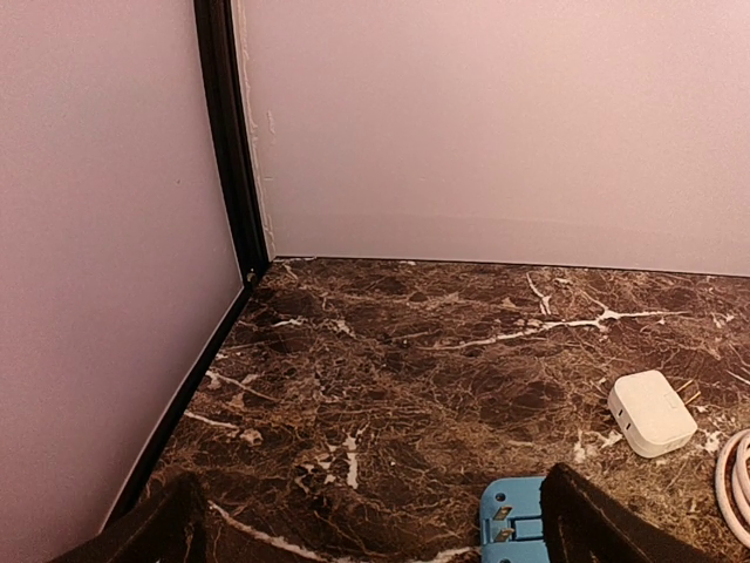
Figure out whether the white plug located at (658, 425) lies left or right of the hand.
right

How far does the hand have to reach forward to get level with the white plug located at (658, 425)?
9.1 cm

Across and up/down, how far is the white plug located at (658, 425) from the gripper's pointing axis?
19.4 cm right, 8.5 cm down

